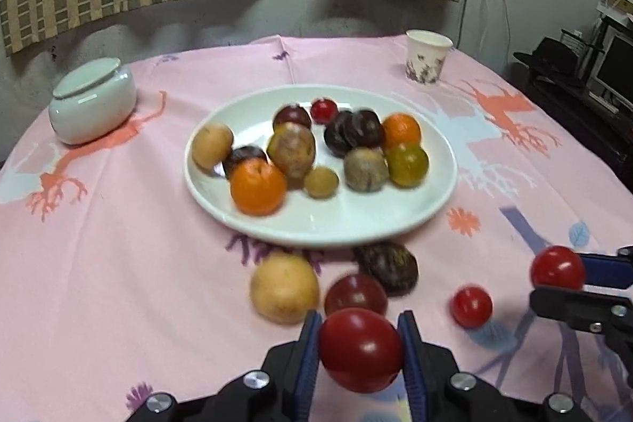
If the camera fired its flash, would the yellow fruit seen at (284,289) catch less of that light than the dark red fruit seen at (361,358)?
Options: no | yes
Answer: yes
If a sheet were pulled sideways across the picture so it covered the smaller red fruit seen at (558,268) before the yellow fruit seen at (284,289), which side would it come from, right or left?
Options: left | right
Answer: right
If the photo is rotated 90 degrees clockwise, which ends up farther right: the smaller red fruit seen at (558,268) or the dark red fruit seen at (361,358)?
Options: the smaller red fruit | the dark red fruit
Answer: the smaller red fruit
